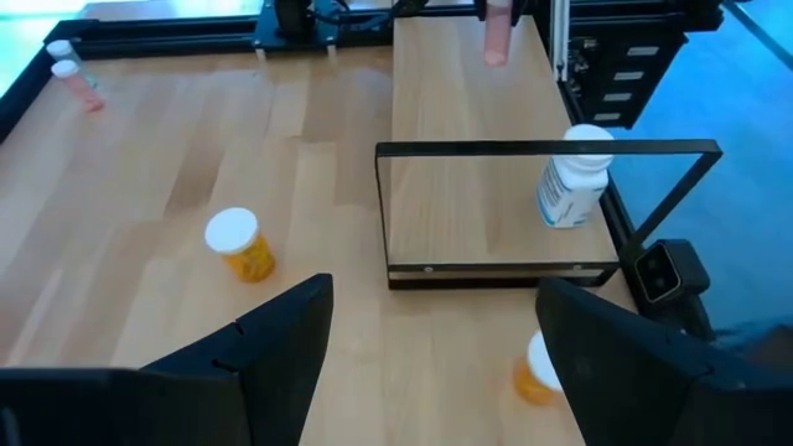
Q: If every pixel's x were replaced by width minus x, which side would the larger white bottle at pixel (574, 180) land on, right or left?
A: left
Q: Suppose a coordinate system puts the larger white bottle at pixel (574, 180) at a higher x than the white cap at pixel (232, 227). Toward which image side, left or right, does x increase?
A: right
Q: Would tapping the white cap at pixel (232, 227) from the right move it closer to the middle of the image?
A: no
